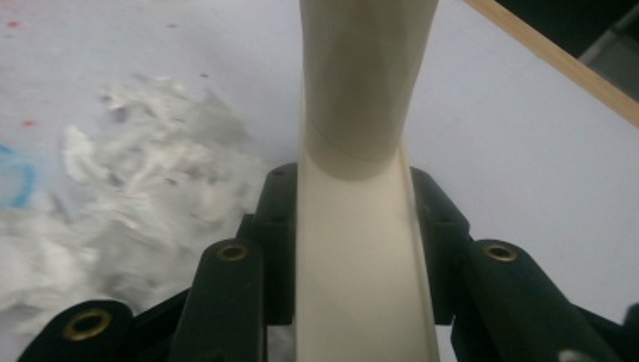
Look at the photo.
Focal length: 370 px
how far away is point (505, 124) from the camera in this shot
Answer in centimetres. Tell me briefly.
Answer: About 25.6 cm.
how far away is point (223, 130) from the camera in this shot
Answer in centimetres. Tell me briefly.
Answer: About 18.5 cm.
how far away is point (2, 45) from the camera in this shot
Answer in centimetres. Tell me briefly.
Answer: About 17.7 cm.
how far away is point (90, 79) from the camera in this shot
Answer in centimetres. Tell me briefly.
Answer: About 18.1 cm.
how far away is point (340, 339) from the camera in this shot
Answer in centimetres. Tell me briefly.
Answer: About 7.0 cm.
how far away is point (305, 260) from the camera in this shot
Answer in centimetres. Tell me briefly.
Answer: About 8.0 cm.
